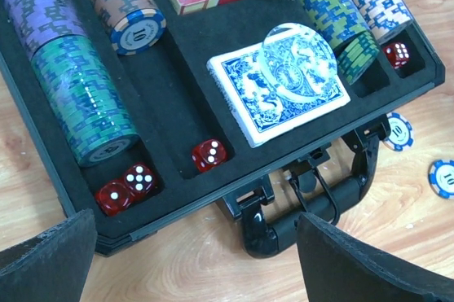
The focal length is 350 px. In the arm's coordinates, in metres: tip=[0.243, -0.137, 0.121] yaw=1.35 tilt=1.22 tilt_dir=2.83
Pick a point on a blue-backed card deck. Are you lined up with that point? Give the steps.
Blue-backed card deck: pixel (253, 102)
Going straight down, the gripper lands at: (158, 249)
Error right in the picture: about 0.051 m
Error up in the picture: about 0.091 m
Picture right, in the arm's axes = (cos(yaw), sin(yaw)) = (cos(1.35), sin(1.35)) = (0.219, 0.976)
Picture up, in the arm's axes = (-sin(yaw), cos(yaw)) = (-0.976, 0.219)
Move = error right * picture right + error up * picture up = 0.051 * (0.219, 0.976) + 0.091 * (-0.976, 0.219) = (-0.078, 0.070) m
New position = tip + move = (0.243, -0.137) + (-0.078, 0.070) = (0.165, -0.067) m
Length of the move = sqrt((-0.078)^2 + 0.070^2) = 0.105 m
Lined up (within 0.02 m)? 0.105 >= 0.02, so no
